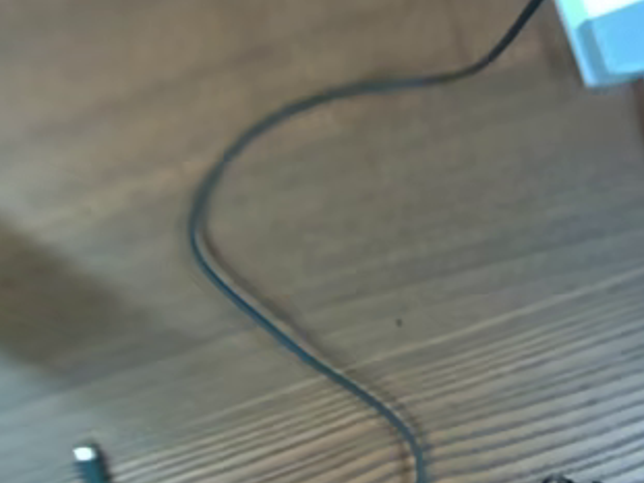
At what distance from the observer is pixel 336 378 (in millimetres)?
354

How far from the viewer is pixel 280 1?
0.362 metres

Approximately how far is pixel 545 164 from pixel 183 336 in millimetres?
209

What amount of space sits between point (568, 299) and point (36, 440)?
29.1 cm

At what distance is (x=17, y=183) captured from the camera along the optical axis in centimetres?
34.7

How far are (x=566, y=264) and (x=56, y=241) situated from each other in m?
0.268

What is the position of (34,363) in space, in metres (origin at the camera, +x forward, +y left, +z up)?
(0.344, 0.156, -0.066)

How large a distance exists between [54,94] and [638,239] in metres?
0.315

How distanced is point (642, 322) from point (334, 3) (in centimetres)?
22.9

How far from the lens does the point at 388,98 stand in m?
0.364

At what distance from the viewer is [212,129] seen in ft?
1.169

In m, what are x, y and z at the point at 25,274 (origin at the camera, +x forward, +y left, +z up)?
(0.346, 0.161, -0.018)

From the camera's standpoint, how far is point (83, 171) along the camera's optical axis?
1.148 ft

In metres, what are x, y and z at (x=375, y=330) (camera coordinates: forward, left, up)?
(0.359, -0.027, -0.047)

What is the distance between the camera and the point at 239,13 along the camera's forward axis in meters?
0.360

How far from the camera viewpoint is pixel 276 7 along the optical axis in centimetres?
36.1

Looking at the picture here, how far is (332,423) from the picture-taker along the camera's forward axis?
356 mm

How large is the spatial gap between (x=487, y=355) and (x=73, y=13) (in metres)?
0.286
